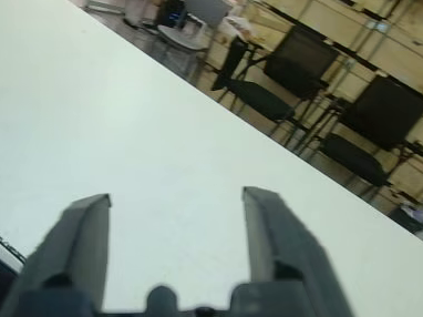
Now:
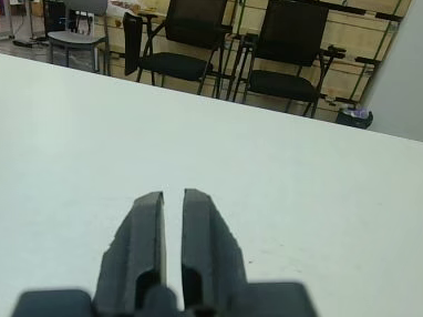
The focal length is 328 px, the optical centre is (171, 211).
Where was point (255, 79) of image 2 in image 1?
[330, 142]
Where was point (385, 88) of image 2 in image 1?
out of view
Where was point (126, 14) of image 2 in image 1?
[236, 37]
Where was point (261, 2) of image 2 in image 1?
[367, 74]
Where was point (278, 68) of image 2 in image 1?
[356, 140]
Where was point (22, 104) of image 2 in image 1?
[132, 97]
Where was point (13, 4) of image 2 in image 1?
out of view
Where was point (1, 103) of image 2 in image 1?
[115, 89]
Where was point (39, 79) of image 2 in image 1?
[150, 77]
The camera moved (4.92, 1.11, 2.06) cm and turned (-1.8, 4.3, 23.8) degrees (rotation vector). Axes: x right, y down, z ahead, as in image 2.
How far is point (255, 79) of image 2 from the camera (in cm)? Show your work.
Same point in image 1: (330, 142)
Lens distortion: small
With the camera's turn undone = (330, 142) rotated by (1.8, -4.3, -23.8) degrees = (261, 81)
Parallax in x = 261 - 255 = 6 px, too small to triangulate
Estimated depth: about 240.8 cm
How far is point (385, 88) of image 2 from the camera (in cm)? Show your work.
Same point in image 1: out of view, so can't triangulate
Estimated depth: about 253.5 cm
